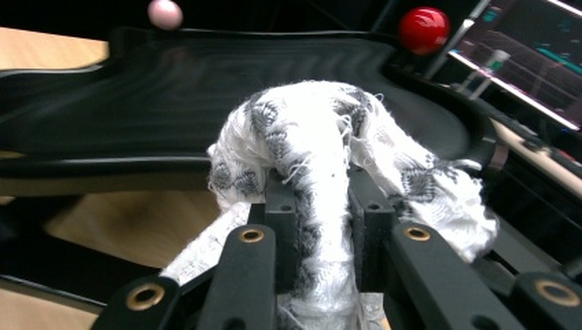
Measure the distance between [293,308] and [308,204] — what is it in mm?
27

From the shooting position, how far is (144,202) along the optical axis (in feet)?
0.968

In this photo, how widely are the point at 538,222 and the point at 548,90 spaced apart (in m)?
0.620

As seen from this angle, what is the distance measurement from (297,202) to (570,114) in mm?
1592

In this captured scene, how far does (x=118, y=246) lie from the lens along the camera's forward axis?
9.94 inches

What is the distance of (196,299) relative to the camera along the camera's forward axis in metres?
0.064

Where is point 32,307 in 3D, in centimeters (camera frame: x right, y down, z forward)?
(-17.2, 9.5, 19.8)

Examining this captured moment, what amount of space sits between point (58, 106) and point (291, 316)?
0.694 ft

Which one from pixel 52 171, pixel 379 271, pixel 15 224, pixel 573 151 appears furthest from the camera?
pixel 573 151

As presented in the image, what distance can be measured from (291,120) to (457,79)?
1612mm

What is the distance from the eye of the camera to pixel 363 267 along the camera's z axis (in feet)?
0.249

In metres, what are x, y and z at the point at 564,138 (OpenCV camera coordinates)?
(1.128, -0.110, 1.219)

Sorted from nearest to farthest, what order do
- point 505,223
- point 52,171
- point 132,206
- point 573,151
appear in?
point 52,171 < point 132,206 < point 573,151 < point 505,223

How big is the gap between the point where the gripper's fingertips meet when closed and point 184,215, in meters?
0.231

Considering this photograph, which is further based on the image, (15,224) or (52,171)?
(15,224)

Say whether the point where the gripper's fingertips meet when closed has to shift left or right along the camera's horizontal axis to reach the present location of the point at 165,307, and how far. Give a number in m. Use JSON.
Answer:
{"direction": "left", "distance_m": 0.031}

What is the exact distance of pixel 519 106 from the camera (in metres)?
1.276

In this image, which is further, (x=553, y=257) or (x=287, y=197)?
(x=553, y=257)

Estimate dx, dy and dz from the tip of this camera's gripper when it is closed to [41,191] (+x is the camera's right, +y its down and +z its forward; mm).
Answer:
(-131, 7, 33)

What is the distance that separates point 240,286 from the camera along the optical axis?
54 millimetres

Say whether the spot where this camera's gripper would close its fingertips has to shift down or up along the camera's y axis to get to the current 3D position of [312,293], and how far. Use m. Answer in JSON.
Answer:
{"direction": "down", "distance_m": 0.026}

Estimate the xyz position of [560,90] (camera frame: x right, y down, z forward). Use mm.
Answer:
(1089, -301, 1195)

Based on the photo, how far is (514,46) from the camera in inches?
49.49

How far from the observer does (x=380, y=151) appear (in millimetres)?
99

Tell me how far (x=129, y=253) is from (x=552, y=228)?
177.6 cm

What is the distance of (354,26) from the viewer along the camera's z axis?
1.429 meters
